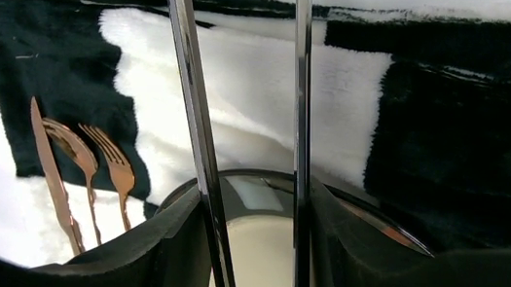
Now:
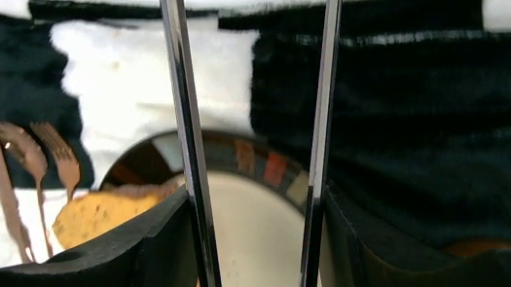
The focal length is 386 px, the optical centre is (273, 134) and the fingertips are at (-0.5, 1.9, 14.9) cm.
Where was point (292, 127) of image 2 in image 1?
[427, 200]
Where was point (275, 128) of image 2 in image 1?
[400, 196]
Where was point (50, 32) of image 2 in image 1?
[99, 19]
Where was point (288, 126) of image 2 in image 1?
[421, 198]
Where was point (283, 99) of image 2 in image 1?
[420, 160]
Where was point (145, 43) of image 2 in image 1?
[223, 50]
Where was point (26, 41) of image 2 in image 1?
[71, 27]
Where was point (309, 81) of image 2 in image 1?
[462, 141]
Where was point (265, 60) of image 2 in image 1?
[398, 100]
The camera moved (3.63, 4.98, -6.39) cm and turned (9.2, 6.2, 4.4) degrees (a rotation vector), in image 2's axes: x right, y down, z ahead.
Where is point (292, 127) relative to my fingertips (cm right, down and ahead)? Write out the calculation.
Same point in image 1: (427, 200)
Lens distortion: small
Without the rotation = (427, 200) rotated by (-9.2, -6.2, -4.4) degrees = (392, 252)
Parallax in y = 252 - 127 = 125 px
Pixels from centre = 252 - 134 = 118 px
Depth = (focal length × move down - pixels from centre × move ahead) / parallax = (386 × 4.98 - 118 × (-6.39)) / 125 = (1922.28 - (-754.02)) / 125 = 2676.3 / 125 = 21.4 cm
Right of the camera = (x - centre x) × depth / focal length = (292 - 273) × 21.4 / 386 = 1.1 cm
Down from the camera = (y - centre y) × depth / focal length = (127 - 134) × 21.4 / 386 = -0.4 cm
From the fingertips = (right, down, depth) - fingertips = (1.1, -0.4, 21.4) - (-0.5, 1.9, 14.9) = (1.6, -2.3, 6.5) cm
Is that point where the fingertips would close? no
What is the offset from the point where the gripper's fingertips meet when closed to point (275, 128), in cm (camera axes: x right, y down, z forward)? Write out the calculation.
Same point in image 1: (400, 196)
Lens distortion: small
Without the rotation = (400, 196) rotated by (-9.2, -6.2, -4.4) degrees = (366, 250)
Parallax in y = 250 - 128 = 122 px
Pixels from centre = 250 - 134 = 116 px
Depth = (focal length × move down - pixels from centre × move ahead) / parallax = (386 × 4.98 - 116 × (-6.39)) / 122 = (1922.28 - (-741.24)) / 122 = 2663.52 / 122 = 21.8 cm
Right of the camera = (x - centre x) × depth / focal length = (275 - 273) × 21.8 / 386 = 0.1 cm
Down from the camera = (y - centre y) × depth / focal length = (128 - 134) × 21.8 / 386 = -0.3 cm
From the fingertips = (right, down, depth) - fingertips = (0.1, -0.3, 21.8) - (-0.5, 1.9, 14.9) = (0.6, -2.2, 6.9) cm
Is that point where the fingertips would close? no
